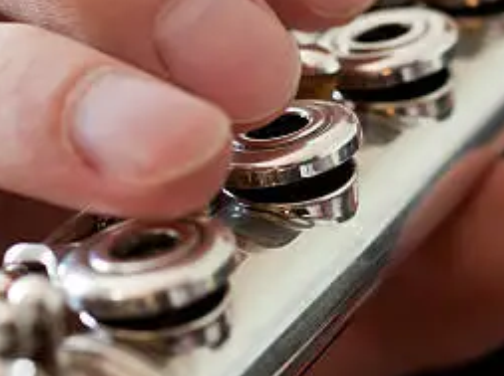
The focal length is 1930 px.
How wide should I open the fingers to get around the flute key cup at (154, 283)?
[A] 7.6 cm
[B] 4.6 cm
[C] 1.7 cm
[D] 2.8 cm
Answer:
[C] 1.7 cm
